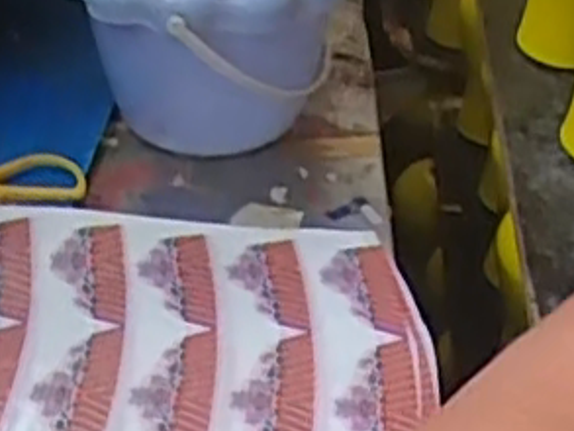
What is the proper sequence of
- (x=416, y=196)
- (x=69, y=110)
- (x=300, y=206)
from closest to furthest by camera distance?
1. (x=300, y=206)
2. (x=69, y=110)
3. (x=416, y=196)

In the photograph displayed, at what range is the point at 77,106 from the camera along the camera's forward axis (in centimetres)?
63.2

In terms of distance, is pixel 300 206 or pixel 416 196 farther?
pixel 416 196

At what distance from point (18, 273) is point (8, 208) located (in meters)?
0.041

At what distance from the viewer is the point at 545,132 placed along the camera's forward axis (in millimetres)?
772

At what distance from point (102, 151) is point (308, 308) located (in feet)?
0.522

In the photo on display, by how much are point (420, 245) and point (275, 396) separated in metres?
0.827

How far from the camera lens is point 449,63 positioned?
134.7cm

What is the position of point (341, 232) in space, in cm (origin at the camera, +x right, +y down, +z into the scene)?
(2.7, 0.8, 55.5)

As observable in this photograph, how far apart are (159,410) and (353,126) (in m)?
0.229

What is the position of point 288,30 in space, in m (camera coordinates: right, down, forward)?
(0.001, -0.087, 0.518)

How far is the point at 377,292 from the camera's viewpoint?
1.719 feet

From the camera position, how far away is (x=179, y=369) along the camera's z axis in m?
0.480

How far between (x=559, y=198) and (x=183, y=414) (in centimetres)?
34.2

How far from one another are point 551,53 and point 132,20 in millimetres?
405

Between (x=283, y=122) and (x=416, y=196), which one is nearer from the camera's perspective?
(x=283, y=122)

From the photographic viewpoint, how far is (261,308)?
0.511m

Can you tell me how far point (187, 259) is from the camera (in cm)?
53.0

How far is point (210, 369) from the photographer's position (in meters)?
0.482

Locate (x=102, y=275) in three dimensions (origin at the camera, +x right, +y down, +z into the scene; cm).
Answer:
(-8.7, 2.8, 52.0)

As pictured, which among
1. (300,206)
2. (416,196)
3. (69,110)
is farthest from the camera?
(416,196)

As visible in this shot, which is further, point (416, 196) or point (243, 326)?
point (416, 196)

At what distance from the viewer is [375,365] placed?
1.593ft
